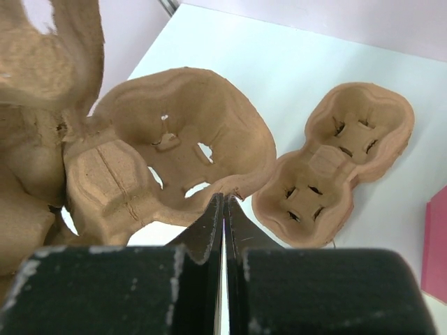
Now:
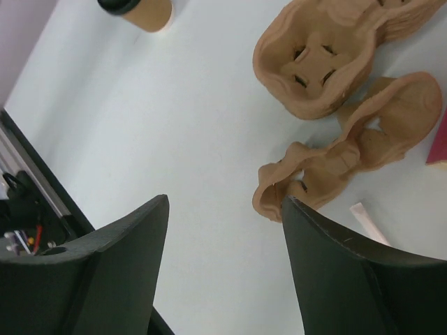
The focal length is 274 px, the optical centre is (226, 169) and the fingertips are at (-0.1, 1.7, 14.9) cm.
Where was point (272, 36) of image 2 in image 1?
[266, 184]
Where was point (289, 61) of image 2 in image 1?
[283, 199]
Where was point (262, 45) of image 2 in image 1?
[259, 191]
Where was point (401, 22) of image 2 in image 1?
[369, 173]
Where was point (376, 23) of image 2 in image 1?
[348, 176]
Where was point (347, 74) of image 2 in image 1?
[333, 218]
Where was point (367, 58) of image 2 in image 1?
[347, 205]
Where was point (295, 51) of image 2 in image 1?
[286, 192]
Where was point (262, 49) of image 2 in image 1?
[258, 194]
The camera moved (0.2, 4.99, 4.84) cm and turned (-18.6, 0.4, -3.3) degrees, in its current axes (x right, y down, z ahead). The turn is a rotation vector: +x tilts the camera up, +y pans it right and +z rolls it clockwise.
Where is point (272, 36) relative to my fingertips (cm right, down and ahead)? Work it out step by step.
Same point in image 1: (266, 184)
Lens distortion: small
Without the rotation = (266, 184) rotated by (18.6, -0.4, 3.3) degrees = (267, 96)
Parallax in y = 96 - 36 = 60 px
Pixels from centre = 96 - 169 = -73 px
Depth = (focal length * move down - pixels from centre * move ahead) / parallax = (274 * 4.99 - (-73) * 4.84) / 60 = (1367.26 - (-353.32)) / 60 = 1720.58 / 60 = 28.7 cm
Right of the camera = (x - centre x) * depth / focal length = (272 - 226) * 28.7 / 274 = 4.8 cm
Down from the camera = (y - centre y) * depth / focal length = (36 - 169) * 28.7 / 274 = -13.9 cm
Offset = (right, down, depth) - fingertips = (4.8, -13.9, 28.7) - (-0.1, 1.7, 14.9) = (4.9, -15.6, 13.8) cm
Between the fingers? no
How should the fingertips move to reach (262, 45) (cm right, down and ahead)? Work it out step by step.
Same point in image 1: (259, 191)
Lens distortion: small
Without the rotation = (259, 191) rotated by (18.6, -0.4, 3.3) degrees = (259, 103)
Parallax in y = 103 - 45 = 58 px
Pixels from centre = 103 - 169 = -66 px
Depth = (focal length * move down - pixels from centre * move ahead) / parallax = (274 * 4.99 - (-66) * 4.84) / 58 = (1367.26 - (-319.44)) / 58 = 1686.7 / 58 = 29.1 cm
Right of the camera = (x - centre x) * depth / focal length = (262 - 226) * 29.1 / 274 = 3.8 cm
Down from the camera = (y - centre y) * depth / focal length = (45 - 169) * 29.1 / 274 = -13.2 cm
Offset = (right, down, depth) - fingertips = (3.8, -13.2, 29.1) - (-0.1, 1.7, 14.9) = (3.9, -14.9, 14.2) cm
Between the fingers? no
